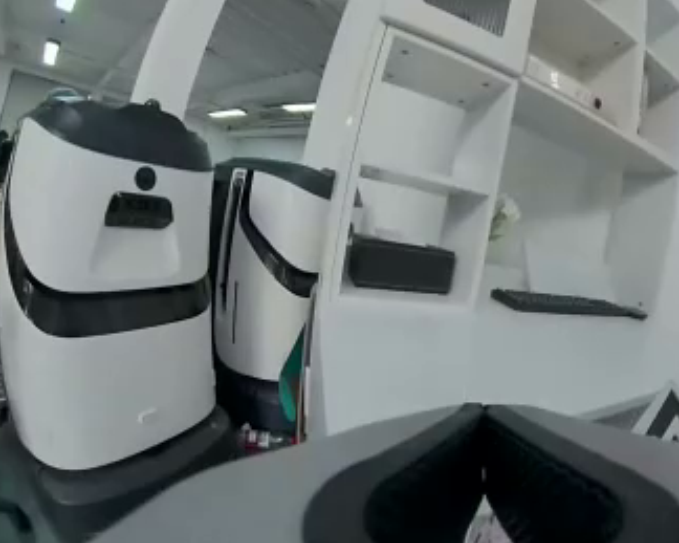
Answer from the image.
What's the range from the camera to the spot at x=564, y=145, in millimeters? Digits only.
748

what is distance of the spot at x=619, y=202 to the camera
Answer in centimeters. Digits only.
81.0

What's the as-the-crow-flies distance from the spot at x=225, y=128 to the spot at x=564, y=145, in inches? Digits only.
269.9

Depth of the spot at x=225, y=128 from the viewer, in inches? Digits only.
252.0

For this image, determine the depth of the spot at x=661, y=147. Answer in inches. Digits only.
24.3

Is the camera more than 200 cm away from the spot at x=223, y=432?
no

